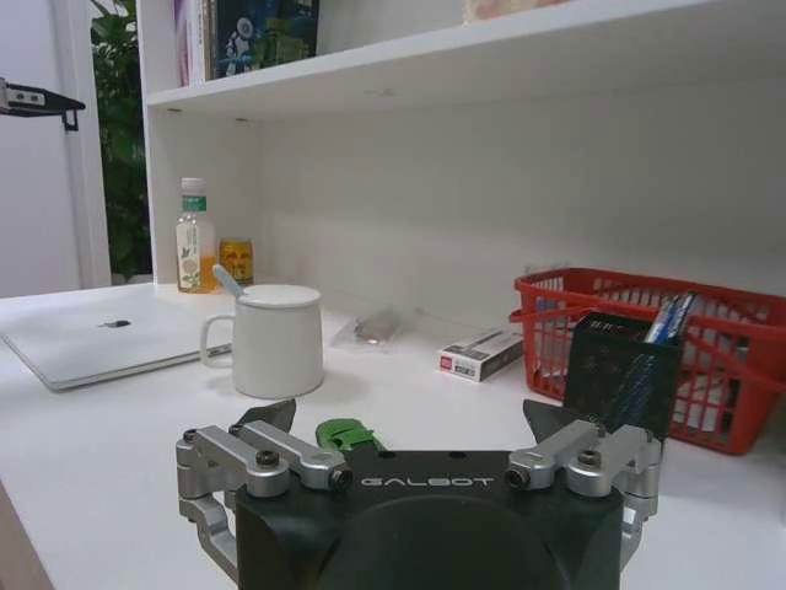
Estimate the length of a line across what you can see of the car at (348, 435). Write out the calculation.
True size ≈ 4.6 cm
Edges: (316, 435), (375, 435)
Apparent size = 375 - 316 = 59 px
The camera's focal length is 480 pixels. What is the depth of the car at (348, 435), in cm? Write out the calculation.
Depth = focal length × true size / apparent size = 480 × 4.6 / 59 = 37.4 cm
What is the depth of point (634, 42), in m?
0.384
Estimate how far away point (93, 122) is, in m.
2.055
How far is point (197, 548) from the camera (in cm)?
26.9
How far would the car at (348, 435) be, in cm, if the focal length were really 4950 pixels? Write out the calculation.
Depth = focal length × true size / apparent size = 4950 × 4.6 / 59 = 385.9 cm
